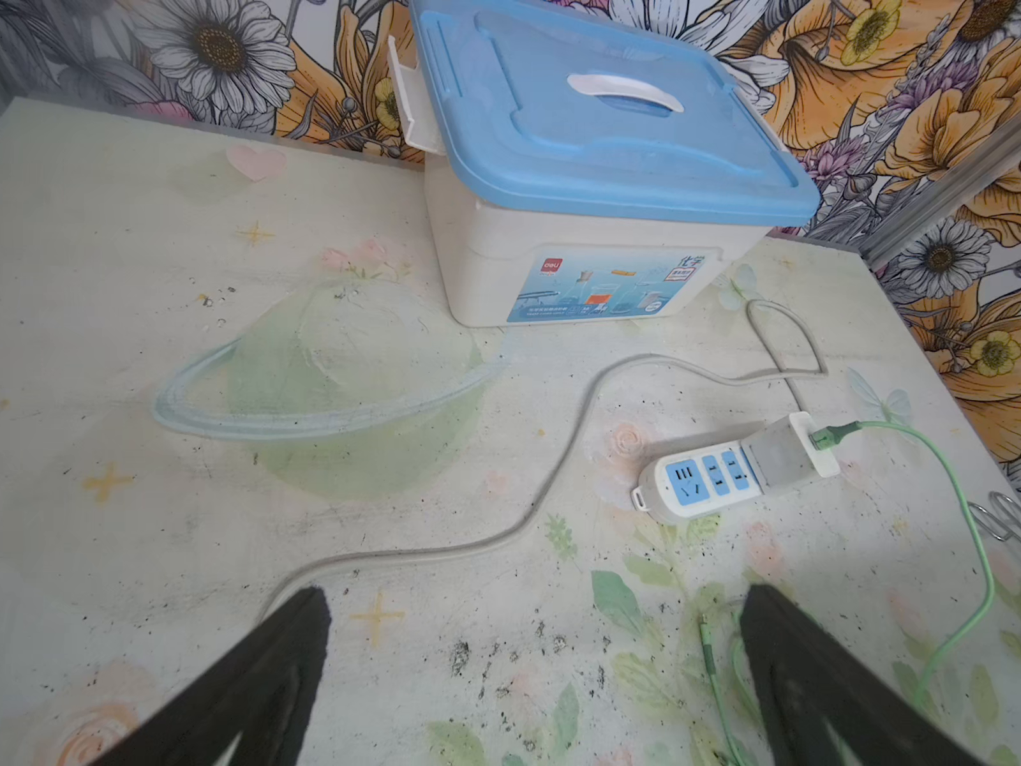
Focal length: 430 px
Guess the length of the white power strip @ (692, 482). [millimeters]
158 mm.
In this picture, how far from the camera is the white power strip @ (692, 482) in millimeters?
372 mm.
